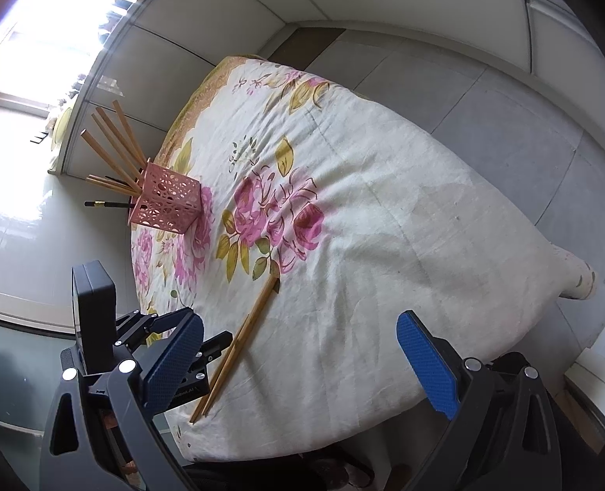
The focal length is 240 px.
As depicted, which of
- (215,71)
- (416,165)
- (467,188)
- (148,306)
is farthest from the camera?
(215,71)

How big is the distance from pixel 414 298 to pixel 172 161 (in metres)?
0.584

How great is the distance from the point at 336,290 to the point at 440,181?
0.107 m

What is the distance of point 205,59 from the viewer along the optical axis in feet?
2.653

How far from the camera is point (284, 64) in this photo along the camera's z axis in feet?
2.844

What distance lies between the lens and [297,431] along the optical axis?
0.166 metres

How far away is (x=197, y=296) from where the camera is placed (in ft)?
1.003

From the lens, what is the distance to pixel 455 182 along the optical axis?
129 mm

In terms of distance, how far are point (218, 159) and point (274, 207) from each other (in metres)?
0.179

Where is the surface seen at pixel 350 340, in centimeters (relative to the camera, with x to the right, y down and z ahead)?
(3.4, 6.7, 15.8)

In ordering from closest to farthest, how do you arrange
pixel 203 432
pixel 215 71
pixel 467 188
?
pixel 467 188, pixel 203 432, pixel 215 71

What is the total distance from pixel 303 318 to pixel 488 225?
153mm

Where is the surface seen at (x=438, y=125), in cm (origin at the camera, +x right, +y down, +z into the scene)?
(31.2, -27.6, 43.8)

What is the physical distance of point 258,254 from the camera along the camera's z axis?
0.782 feet

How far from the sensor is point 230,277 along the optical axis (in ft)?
0.863

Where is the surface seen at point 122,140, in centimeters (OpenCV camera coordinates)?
(-25.5, -15.1, 24.8)

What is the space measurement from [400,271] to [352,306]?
0.139ft

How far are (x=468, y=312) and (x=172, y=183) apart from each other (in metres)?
0.383

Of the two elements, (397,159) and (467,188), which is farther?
(397,159)

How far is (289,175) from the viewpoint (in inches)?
9.08

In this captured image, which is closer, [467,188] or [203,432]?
[467,188]

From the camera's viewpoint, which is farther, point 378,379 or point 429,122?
point 429,122

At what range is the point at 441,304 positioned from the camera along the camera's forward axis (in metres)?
0.124
